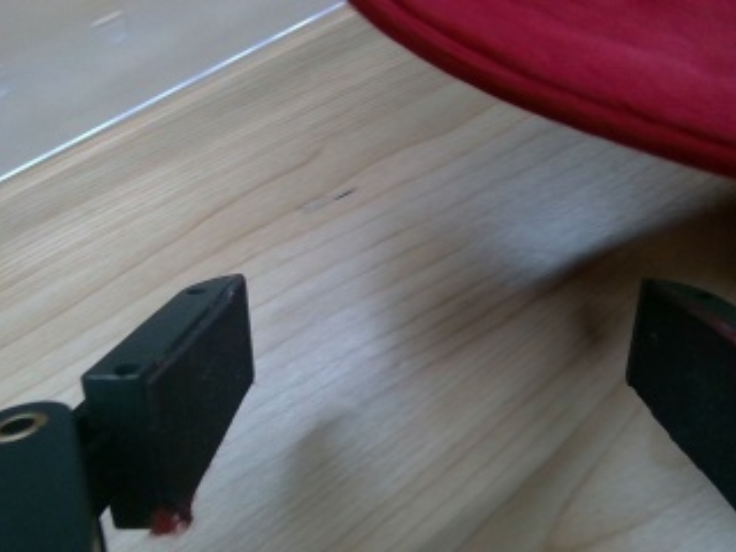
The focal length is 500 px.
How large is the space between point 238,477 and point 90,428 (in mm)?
58

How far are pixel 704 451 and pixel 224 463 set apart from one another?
97mm

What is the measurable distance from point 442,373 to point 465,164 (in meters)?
0.071

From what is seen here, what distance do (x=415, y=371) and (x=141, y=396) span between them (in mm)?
74

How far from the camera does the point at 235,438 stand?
0.394ft

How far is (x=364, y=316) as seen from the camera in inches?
5.25

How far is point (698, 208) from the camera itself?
14.0cm

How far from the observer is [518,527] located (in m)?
0.104

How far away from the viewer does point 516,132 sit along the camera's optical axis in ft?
0.534

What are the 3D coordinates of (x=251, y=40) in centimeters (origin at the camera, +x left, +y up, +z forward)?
(4.4, 9.0, 19.2)

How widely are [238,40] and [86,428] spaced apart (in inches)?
6.50

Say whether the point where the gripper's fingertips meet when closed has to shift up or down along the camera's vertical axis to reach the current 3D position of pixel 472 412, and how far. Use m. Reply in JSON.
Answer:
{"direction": "down", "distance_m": 0.027}

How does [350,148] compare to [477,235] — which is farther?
[350,148]

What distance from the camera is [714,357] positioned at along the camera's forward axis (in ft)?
0.226

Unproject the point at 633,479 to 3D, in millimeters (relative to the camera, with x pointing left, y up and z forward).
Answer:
(-59, -45, 106)

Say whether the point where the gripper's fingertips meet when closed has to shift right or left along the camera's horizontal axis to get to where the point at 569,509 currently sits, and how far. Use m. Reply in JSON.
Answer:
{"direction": "right", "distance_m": 0.028}

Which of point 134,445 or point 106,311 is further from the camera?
point 106,311

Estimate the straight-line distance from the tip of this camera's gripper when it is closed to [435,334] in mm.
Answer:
20

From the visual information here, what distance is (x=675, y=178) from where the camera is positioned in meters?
0.147

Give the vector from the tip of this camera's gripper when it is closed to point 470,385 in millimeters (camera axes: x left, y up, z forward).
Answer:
(-10, -21, 9)

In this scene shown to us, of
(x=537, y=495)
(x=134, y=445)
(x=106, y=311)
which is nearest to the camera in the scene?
(x=134, y=445)

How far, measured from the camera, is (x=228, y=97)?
0.185 metres

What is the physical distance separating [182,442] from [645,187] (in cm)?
14.3

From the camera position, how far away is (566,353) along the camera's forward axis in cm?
12.2

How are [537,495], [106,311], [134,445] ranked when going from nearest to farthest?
1. [134,445]
2. [537,495]
3. [106,311]

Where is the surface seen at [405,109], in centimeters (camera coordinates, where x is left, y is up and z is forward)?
(-1.4, 5.8, 17.3)

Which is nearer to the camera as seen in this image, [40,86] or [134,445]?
[134,445]
